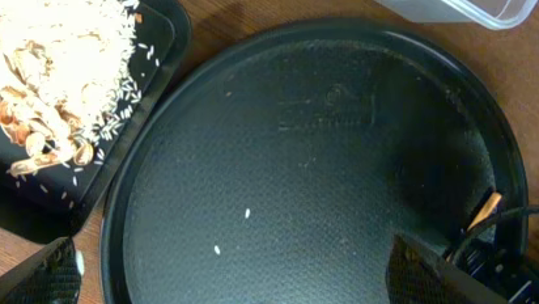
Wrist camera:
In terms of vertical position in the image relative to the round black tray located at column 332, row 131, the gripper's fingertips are further down.
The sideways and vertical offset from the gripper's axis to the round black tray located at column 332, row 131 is 7.9 cm right and 9.8 cm down.
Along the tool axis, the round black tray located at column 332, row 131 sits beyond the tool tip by 23.4 cm.
